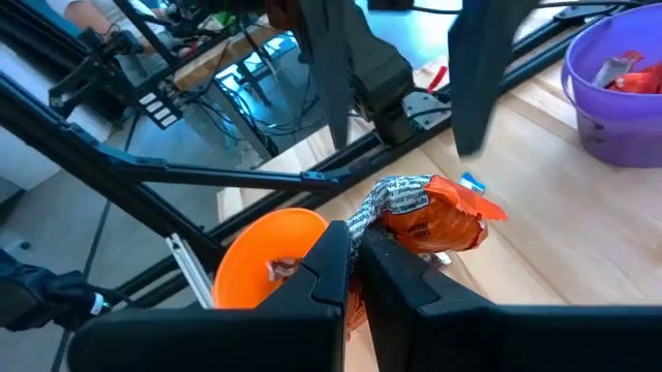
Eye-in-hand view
Input: Could you estimate how far the spot at (180, 274) is from the camera (centimeters)? Digits only.
Output: 55.1
Input: what is distance of the spot at (281, 240) to the camera
Give it in centimeters. Digits only.
Output: 42.1
Input: Which is nearer to the camera, would you say: the spot at (457, 33) or the spot at (41, 28)?
Output: spot at (457, 33)
Input: What's the camera's distance to the spot at (125, 223) (centimeters)? Digits only.
Output: 245.8
Input: Which lies at the greater depth: the spot at (100, 268) or the spot at (583, 85)?
Output: spot at (100, 268)
